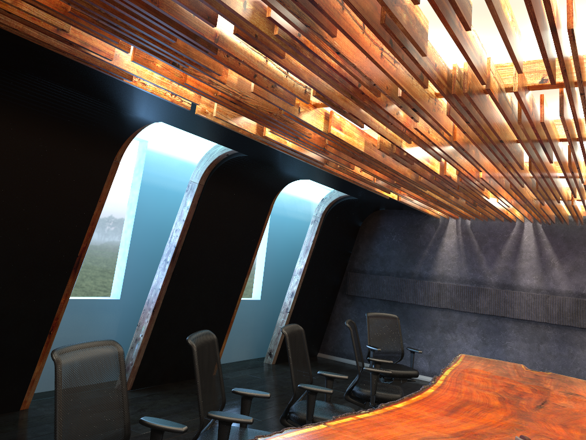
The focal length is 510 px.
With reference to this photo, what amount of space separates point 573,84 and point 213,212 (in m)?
4.88

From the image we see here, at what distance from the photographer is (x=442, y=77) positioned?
10.0ft

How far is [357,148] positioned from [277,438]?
2.66 meters

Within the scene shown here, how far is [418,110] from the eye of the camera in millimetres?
3512

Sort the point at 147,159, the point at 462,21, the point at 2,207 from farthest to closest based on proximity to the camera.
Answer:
the point at 147,159, the point at 2,207, the point at 462,21

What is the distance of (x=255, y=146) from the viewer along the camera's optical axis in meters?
5.78

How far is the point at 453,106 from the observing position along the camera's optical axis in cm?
333

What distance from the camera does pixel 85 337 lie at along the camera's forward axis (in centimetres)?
672

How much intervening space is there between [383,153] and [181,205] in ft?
9.22

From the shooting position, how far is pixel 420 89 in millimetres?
3330

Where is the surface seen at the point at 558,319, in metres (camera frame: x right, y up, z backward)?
(4.35, -1.59, -8.63)

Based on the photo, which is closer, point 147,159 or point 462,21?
point 462,21

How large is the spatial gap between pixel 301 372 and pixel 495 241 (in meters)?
5.81

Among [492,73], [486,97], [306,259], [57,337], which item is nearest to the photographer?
[492,73]

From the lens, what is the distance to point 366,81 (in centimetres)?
310

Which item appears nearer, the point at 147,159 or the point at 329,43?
the point at 329,43

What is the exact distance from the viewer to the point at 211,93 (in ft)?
11.9

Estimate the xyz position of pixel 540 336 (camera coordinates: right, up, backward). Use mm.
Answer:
(4096, -1897, -8774)

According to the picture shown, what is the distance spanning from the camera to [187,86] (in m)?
3.51

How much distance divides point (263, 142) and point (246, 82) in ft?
4.30

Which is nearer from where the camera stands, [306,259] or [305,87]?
[305,87]

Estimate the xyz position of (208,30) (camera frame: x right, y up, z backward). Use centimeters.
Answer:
(-46, 103, -265)

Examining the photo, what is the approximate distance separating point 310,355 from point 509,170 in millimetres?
6667
